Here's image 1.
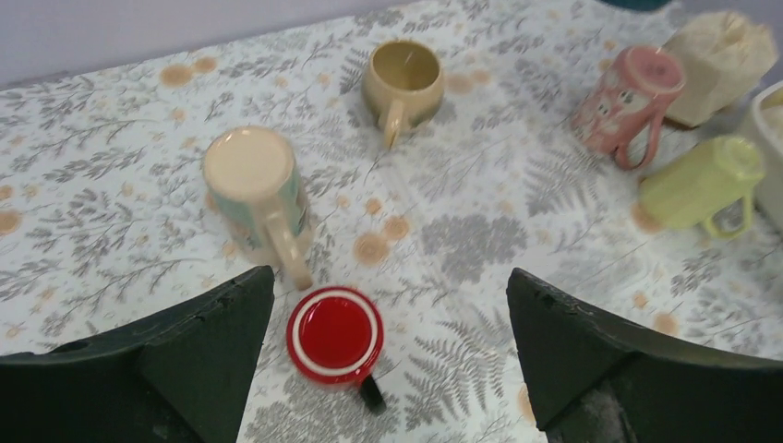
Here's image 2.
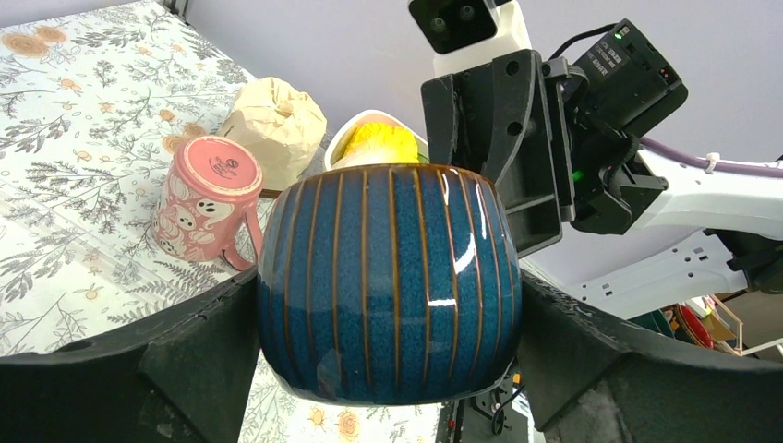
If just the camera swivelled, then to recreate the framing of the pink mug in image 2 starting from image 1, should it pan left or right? right
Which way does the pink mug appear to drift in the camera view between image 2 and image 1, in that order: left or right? right
